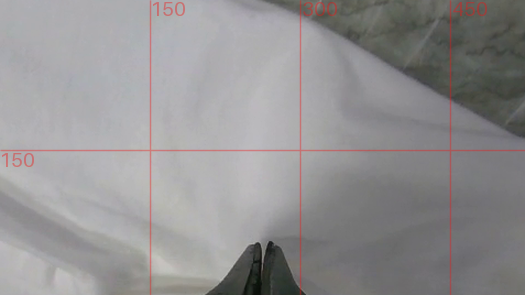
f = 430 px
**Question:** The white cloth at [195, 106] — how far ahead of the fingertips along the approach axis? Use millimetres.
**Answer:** It's 39mm.

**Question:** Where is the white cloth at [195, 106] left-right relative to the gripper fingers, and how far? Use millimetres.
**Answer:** 24mm to the left, more or less.

